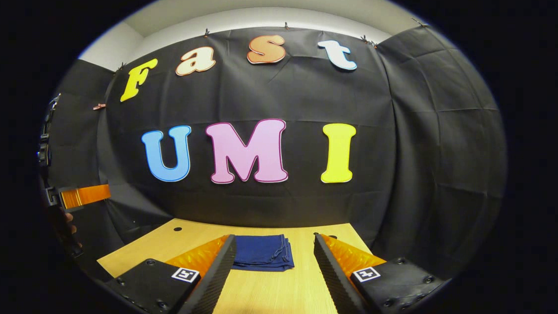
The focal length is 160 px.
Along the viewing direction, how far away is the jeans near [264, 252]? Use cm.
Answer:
55.0 centimetres
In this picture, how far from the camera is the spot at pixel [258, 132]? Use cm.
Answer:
68.4 centimetres
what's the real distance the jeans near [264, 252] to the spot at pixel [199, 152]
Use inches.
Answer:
23.5 inches
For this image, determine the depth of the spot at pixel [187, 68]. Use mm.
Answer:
654 millimetres
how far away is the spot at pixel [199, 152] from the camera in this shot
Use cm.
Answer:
69.9 centimetres
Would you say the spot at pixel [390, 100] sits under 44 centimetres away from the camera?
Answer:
no
